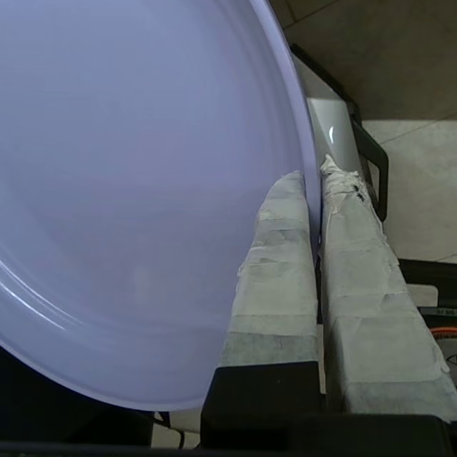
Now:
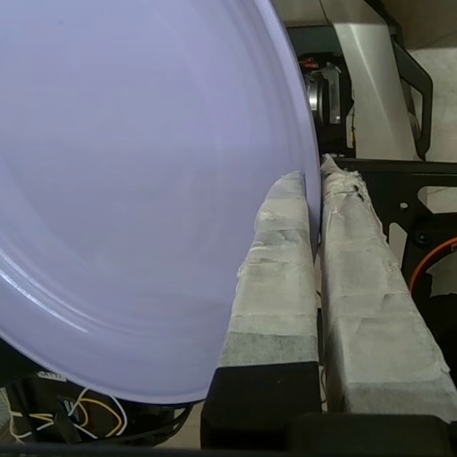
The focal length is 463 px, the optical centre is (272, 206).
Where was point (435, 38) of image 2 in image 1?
[456, 112]
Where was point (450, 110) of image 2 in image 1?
out of view
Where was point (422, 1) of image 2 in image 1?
[445, 77]
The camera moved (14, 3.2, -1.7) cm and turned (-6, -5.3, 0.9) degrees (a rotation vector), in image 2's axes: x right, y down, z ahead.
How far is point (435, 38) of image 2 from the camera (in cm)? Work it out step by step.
Match in image 1: (456, 112)
Lens distortion: small
With the camera's turn undone = (456, 112) rotated by (6, 5.3, -0.9) degrees = (512, 51)
Disparity in x = 512 - 435 = 77 px
Pixels from centre = 512 - 272 = 240 px
Depth = (focal length × move right - pixels from centre × move ahead) / disparity = (463 × 14 - 240 × (-1.7)) / 77 = (6482 - (-408)) / 77 = 6890 / 77 = 89.5 cm
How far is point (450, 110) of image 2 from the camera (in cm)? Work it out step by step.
Match in image 1: out of view, so can't triangulate
Depth ≈ 94.7 cm
